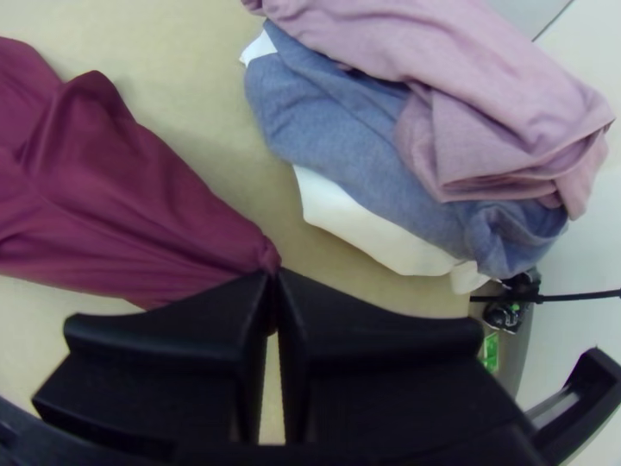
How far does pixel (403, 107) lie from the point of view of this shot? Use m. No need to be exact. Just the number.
0.16
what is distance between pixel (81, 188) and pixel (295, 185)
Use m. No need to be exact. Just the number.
0.18
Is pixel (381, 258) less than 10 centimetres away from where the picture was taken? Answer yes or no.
No.
